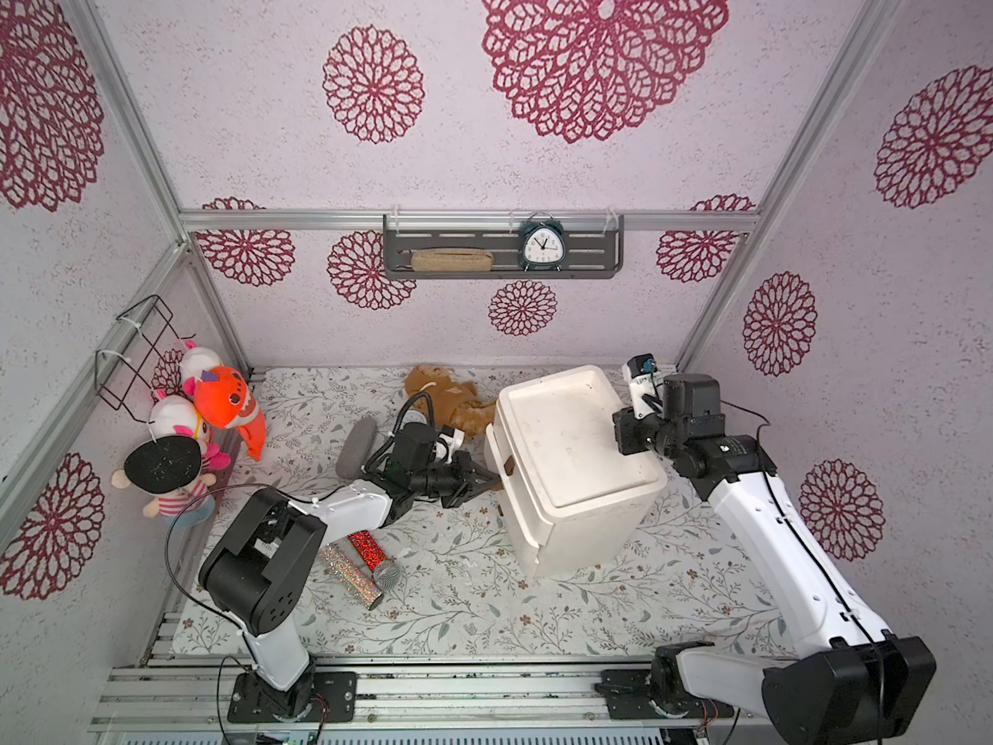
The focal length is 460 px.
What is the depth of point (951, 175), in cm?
61.6
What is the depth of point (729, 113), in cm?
81.7
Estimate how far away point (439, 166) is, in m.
0.884
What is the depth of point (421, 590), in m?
0.872
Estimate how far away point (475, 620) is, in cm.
83.7
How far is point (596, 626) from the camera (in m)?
0.832
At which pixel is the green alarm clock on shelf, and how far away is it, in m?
(542, 243), 0.918 m
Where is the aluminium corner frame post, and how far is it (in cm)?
(871, 20), 70.1 cm
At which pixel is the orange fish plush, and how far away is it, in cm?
(224, 395), 90.9 cm
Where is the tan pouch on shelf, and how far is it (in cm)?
(421, 260), 90.4 cm
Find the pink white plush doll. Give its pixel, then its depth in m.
(182, 415), 0.870 m
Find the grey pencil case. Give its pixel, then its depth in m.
(355, 451), 1.042 m
